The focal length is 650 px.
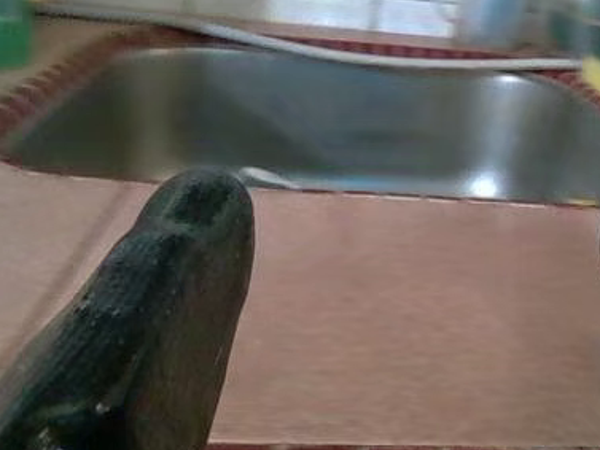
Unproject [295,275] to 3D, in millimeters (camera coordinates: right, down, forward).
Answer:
(-1, 17, 227)

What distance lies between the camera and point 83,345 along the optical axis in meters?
0.066

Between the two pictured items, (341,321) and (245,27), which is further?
(245,27)

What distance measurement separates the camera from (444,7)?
626mm

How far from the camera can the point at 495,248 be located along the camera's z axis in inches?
9.79

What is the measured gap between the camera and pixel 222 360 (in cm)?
9.3

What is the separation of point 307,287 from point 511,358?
0.070 m

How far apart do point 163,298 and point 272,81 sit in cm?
53.2

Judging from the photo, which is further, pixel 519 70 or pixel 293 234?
pixel 519 70

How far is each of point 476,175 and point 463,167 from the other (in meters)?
0.015

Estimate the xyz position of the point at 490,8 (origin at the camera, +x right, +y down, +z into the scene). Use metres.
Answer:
(0.178, -0.203, 0.574)

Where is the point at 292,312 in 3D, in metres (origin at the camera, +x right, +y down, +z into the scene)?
(-0.002, 0.027, 0.209)

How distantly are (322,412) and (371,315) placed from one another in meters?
0.045

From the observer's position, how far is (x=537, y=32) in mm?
571

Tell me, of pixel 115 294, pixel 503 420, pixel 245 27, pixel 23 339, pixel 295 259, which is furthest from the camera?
pixel 245 27

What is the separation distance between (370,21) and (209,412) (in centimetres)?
60.5

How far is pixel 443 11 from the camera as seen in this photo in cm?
62.9

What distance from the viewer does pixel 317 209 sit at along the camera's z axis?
0.273 m

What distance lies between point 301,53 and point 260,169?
0.119 metres

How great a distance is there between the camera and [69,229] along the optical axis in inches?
9.81

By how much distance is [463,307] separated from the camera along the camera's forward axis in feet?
0.700

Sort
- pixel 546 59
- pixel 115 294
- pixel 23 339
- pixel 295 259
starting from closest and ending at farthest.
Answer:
1. pixel 115 294
2. pixel 23 339
3. pixel 295 259
4. pixel 546 59

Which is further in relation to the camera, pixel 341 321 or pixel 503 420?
pixel 341 321
